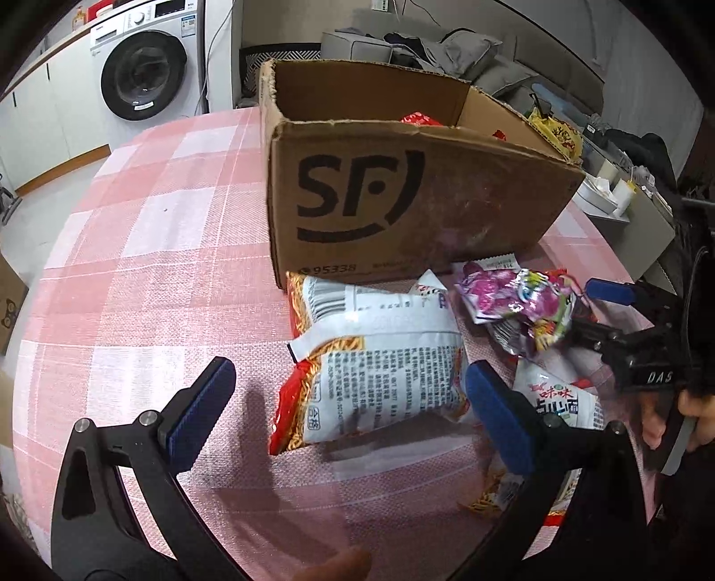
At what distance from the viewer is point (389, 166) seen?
138mm

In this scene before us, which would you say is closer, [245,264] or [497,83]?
[245,264]

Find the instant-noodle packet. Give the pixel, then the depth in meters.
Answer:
[380,371], 0.126 meters

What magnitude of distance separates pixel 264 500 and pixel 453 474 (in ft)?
0.429

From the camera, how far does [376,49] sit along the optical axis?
107.0cm

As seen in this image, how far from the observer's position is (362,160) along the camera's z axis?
132 mm

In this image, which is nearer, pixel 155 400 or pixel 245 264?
pixel 155 400

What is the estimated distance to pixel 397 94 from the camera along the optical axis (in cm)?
28.9

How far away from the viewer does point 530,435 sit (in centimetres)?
6.1

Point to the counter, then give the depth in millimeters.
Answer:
[157, 268], 221 millimeters

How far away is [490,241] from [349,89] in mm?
237

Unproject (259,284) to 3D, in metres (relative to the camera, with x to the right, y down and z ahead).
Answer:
(-0.080, 0.004, 0.229)

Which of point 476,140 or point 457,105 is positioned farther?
point 457,105

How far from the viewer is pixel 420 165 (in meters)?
0.141

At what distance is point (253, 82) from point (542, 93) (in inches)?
122.10

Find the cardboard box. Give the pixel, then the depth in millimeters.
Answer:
(402,201), 162 millimeters

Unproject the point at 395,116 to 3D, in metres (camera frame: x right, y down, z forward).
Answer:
(0.058, -0.216, 0.315)

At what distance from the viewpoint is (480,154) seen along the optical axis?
0.141m

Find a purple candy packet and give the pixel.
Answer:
[519, 300]

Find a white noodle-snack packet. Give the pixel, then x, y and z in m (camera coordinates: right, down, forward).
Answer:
[559,402], at (0.129, 0.077, 0.122)

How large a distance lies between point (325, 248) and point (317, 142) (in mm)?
77

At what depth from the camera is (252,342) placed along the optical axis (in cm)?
19.8
